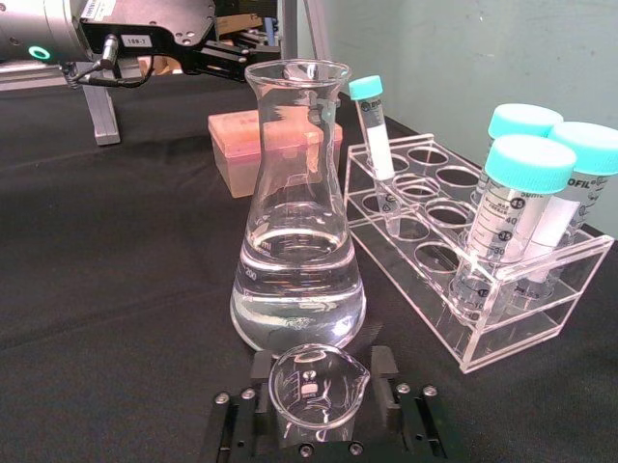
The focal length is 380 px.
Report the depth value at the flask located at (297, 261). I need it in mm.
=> The flask located at (297, 261) sits about 193 millimeters away.
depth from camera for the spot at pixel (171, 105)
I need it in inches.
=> It's roughly 22.3 inches from the lens.
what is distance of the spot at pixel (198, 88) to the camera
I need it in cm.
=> 63.6 centimeters or so.
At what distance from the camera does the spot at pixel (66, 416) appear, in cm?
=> About 19.3 centimeters from the camera.
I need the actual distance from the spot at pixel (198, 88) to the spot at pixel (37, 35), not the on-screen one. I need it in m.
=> They're about 0.376 meters apart.
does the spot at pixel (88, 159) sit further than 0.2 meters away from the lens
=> Yes.
